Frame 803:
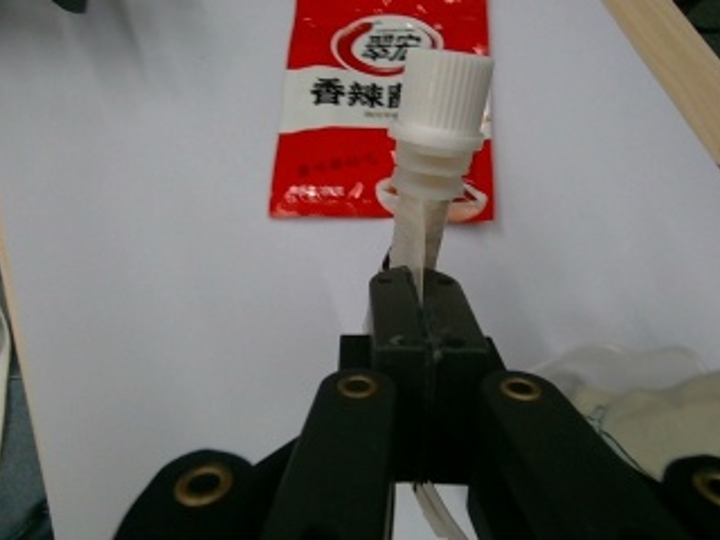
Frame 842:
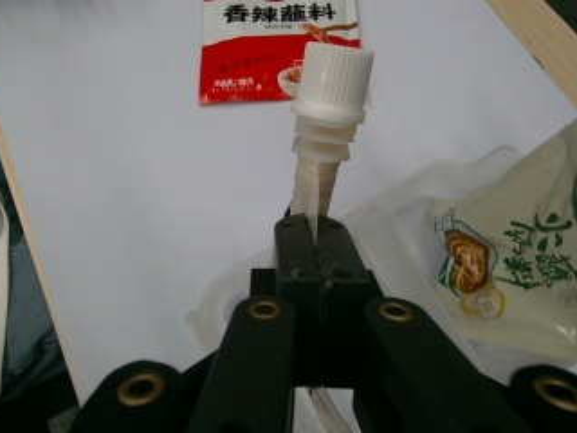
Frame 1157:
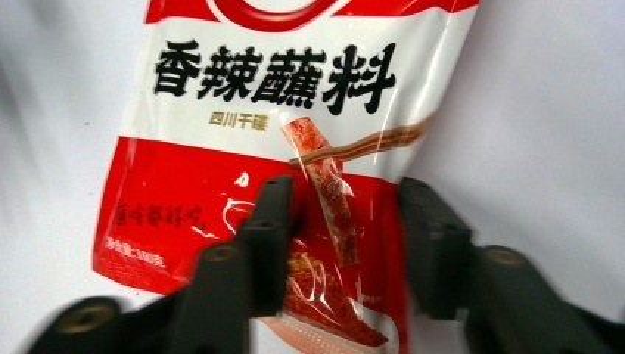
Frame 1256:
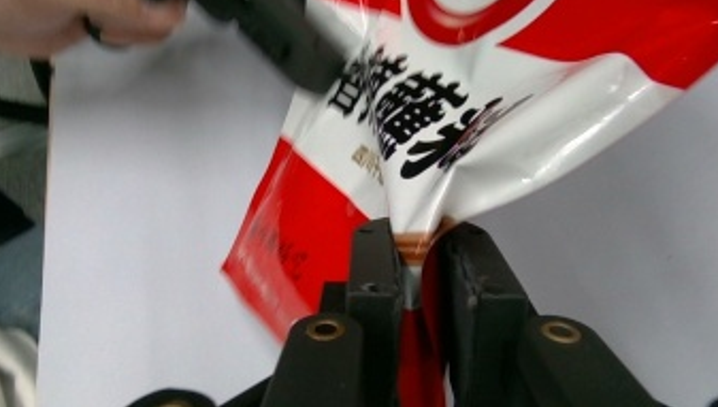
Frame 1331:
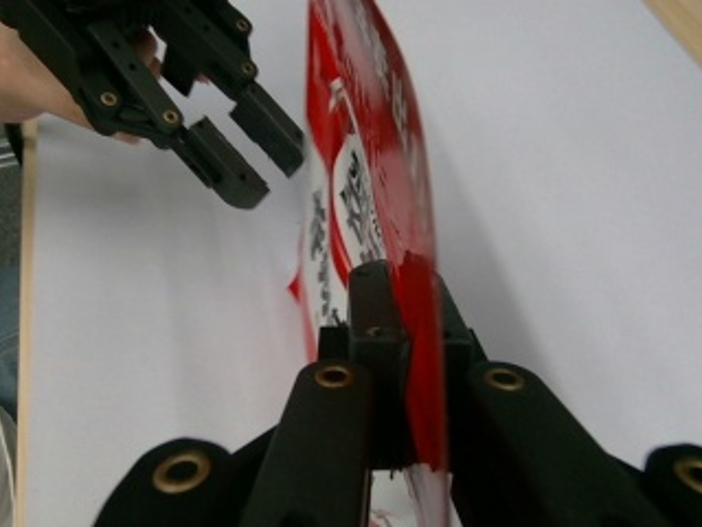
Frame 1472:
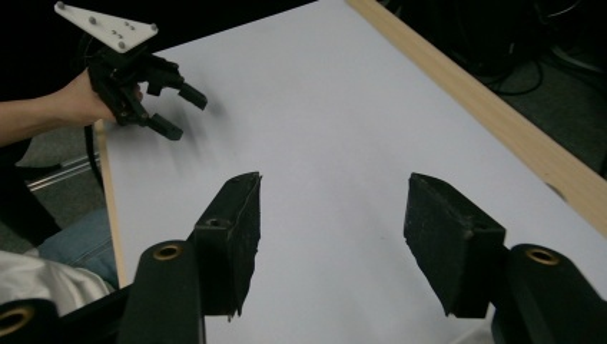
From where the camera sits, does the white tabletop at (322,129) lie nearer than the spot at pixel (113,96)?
No.
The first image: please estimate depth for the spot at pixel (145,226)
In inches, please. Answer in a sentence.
The range from the camera to the spot at pixel (145,226) is 13.5 inches.
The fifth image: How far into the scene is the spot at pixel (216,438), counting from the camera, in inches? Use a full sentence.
The distance from the camera to the spot at pixel (216,438) comes out to 10.0 inches.
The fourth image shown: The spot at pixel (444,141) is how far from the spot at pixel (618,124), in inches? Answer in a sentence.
The segment joining the spot at pixel (618,124) and the spot at pixel (444,141) has a length of 1.3 inches.
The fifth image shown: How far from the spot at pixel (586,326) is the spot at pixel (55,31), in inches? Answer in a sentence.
Taking depth into account, the spot at pixel (55,31) and the spot at pixel (586,326) are 11.6 inches apart.
